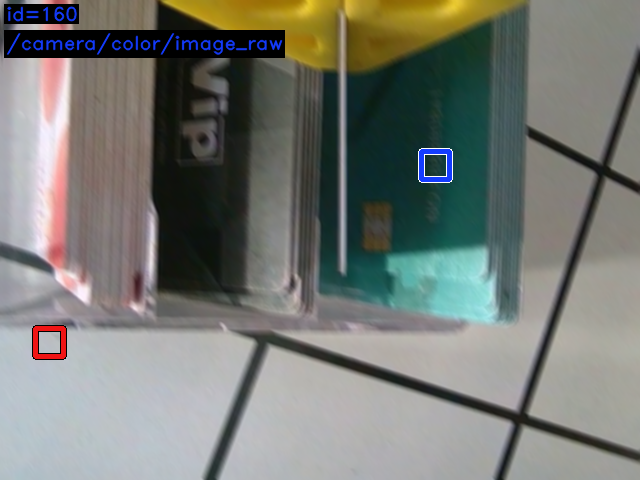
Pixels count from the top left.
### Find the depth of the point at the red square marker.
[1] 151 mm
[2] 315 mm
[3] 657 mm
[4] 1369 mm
[1]

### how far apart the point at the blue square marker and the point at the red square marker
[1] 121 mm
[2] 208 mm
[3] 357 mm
[1]

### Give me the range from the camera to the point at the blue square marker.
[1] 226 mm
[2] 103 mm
[2]

